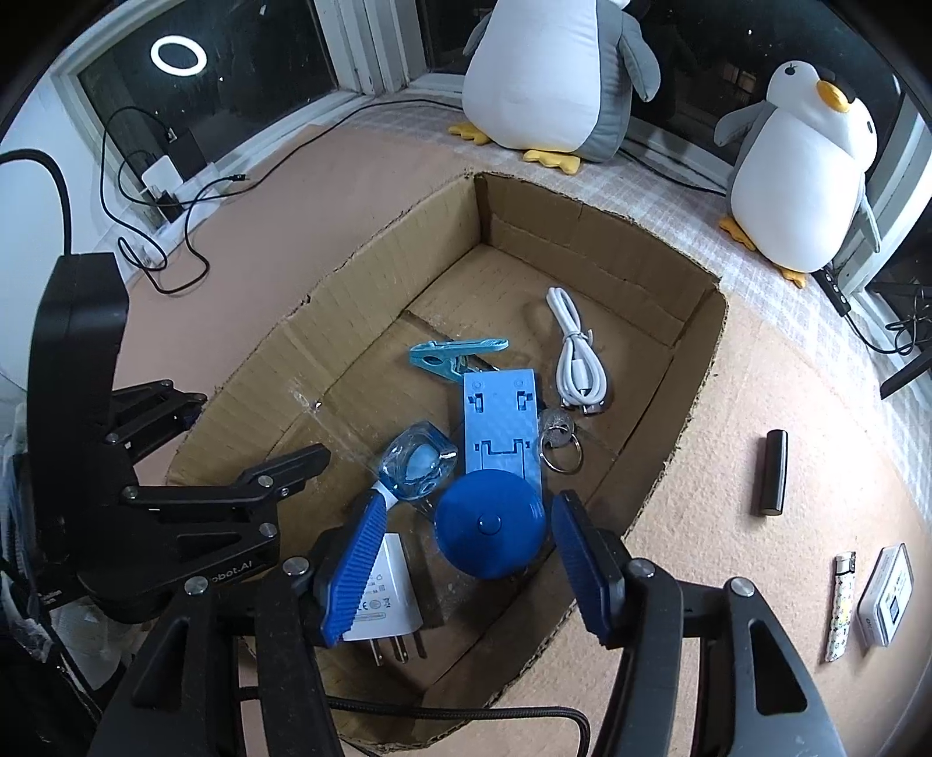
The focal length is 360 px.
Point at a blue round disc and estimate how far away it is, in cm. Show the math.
Location: (490, 519)
Endpoints: (437, 541), (542, 506)
Size in pixels = √((542 - 437)² + (541 - 506)²) = 111 px
Physical size ≈ 5.0 cm
Depth = focal length · physical size / size in pixels = 360 · 5.0 / 111 = 16.2 cm
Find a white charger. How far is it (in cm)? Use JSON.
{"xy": [386, 613], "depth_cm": 13.4}
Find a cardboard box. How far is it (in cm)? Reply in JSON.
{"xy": [470, 261], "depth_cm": 23.5}
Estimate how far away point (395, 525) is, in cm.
17.2
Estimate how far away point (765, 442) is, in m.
0.175
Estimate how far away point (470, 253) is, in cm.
23.9
